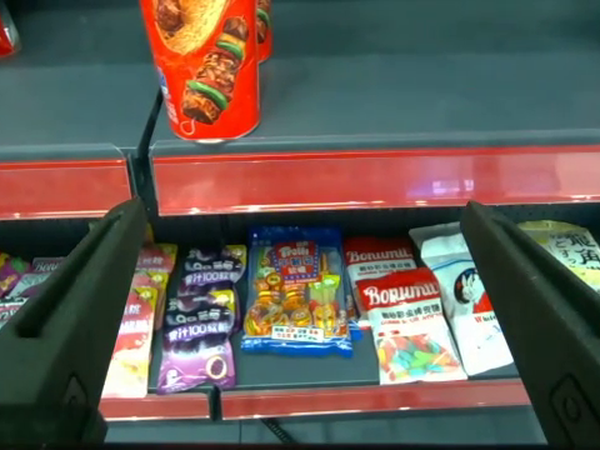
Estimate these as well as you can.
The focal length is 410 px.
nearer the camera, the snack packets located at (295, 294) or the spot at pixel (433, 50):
the spot at pixel (433, 50)
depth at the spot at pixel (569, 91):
0.336m
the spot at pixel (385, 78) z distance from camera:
0.348m
